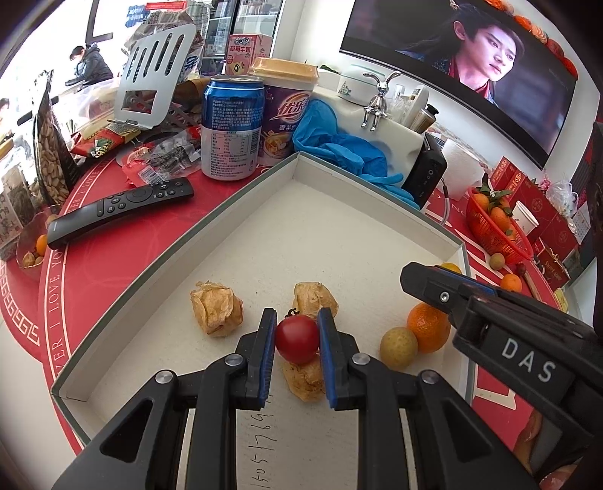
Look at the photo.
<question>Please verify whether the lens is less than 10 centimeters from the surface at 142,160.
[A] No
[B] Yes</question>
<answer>[A] No</answer>
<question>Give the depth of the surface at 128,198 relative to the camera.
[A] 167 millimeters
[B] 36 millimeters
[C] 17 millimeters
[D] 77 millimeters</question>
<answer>[A] 167 millimeters</answer>
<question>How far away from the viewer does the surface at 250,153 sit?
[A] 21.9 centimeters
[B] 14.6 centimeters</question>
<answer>[A] 21.9 centimeters</answer>
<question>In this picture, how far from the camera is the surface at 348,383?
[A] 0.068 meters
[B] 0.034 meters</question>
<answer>[A] 0.068 meters</answer>
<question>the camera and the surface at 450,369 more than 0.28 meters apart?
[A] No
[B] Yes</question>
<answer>[A] No</answer>
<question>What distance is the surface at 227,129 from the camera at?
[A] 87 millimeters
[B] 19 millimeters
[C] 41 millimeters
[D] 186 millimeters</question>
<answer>[D] 186 millimeters</answer>
